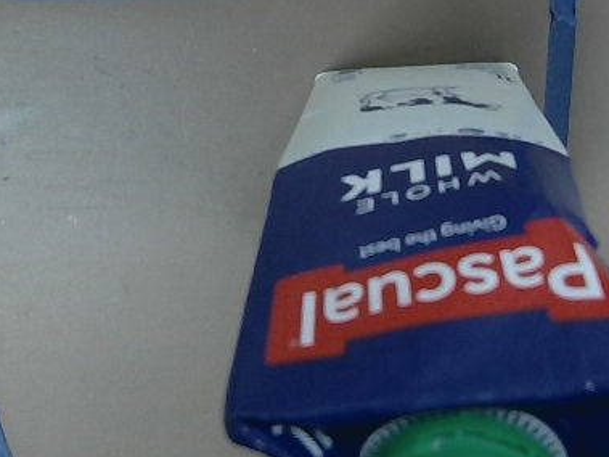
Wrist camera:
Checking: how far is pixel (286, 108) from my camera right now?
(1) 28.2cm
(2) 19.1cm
1
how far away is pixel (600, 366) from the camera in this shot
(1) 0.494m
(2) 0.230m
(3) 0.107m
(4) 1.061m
3
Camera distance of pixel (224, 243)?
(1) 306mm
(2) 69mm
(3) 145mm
1
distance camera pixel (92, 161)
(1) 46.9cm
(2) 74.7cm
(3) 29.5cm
3
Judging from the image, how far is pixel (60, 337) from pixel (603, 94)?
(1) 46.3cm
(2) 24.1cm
2
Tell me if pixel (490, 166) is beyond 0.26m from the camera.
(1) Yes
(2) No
2
